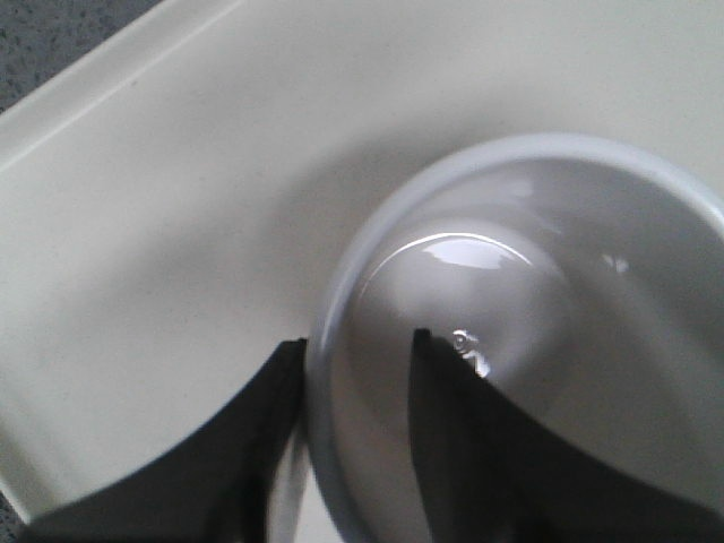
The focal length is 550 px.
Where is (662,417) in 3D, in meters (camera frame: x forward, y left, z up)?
(0.146, -0.078, -0.045)

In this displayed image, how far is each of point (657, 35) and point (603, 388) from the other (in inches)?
4.97

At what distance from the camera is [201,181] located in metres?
0.19

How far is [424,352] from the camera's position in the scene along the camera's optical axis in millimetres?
114

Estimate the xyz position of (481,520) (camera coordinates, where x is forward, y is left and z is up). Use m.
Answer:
(0.079, -0.017, -0.039)

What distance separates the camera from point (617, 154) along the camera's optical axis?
0.409ft

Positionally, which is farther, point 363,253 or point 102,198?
point 102,198

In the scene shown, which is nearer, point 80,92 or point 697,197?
point 697,197

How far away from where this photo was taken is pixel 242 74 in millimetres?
191

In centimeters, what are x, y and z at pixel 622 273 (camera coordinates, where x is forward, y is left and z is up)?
(15.5, -7.2, -0.7)

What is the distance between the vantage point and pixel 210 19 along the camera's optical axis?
0.19 metres

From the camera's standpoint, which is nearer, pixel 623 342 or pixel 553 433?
pixel 553 433

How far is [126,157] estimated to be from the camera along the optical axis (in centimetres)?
18.8

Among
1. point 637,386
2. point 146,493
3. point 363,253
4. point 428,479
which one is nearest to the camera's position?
point 146,493

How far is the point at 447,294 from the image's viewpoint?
18.3cm

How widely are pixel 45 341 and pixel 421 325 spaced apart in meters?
0.12

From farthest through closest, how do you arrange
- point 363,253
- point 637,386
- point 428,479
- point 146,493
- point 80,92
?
point 80,92 > point 637,386 > point 363,253 > point 428,479 > point 146,493

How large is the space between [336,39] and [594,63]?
0.299 ft

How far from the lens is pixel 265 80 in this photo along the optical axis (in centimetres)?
19.1

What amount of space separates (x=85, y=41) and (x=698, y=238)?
19.6cm

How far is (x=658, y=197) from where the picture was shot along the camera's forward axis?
0.13m

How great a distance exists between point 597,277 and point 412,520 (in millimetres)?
86

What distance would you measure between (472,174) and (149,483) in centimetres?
9.4
